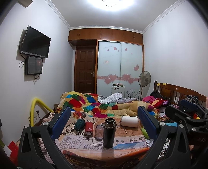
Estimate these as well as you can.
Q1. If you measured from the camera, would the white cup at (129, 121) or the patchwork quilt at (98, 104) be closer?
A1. The white cup, it seems.

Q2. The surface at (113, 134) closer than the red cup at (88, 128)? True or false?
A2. True

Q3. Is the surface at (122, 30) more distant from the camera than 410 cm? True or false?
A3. False

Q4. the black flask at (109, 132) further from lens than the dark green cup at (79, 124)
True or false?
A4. False

